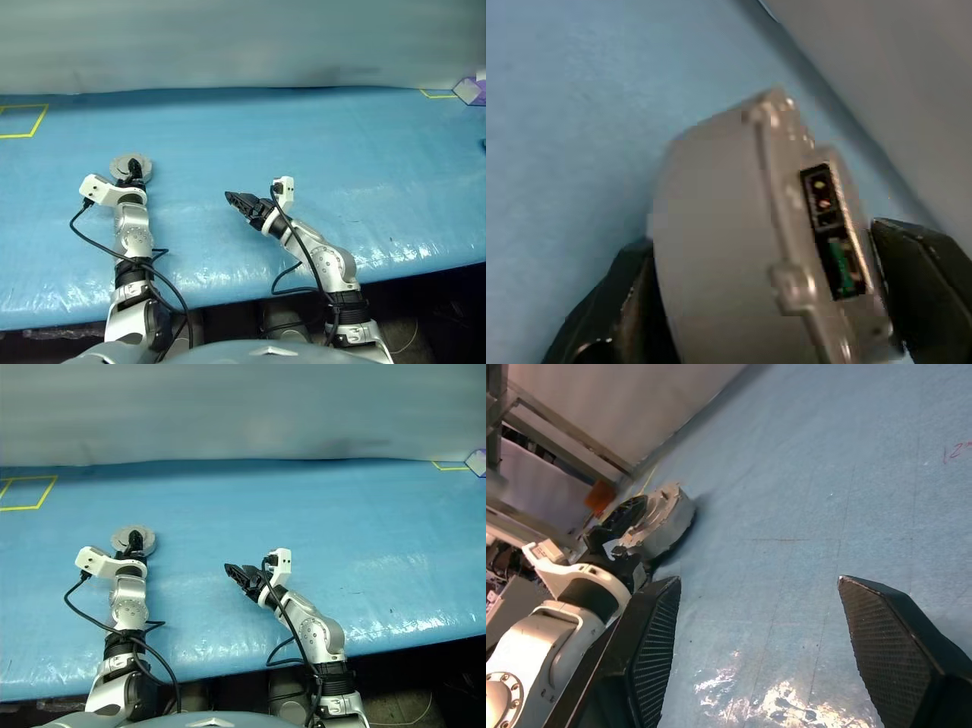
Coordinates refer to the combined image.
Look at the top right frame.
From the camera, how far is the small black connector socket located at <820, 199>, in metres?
About 0.080 metres.

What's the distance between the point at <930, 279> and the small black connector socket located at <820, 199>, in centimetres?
About 2.7 centimetres.

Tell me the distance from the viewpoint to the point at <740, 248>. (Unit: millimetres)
About 67 millimetres.

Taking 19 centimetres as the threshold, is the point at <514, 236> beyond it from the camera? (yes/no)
No.

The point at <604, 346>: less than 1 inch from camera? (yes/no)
No.

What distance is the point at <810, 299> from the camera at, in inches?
About 2.5 inches.

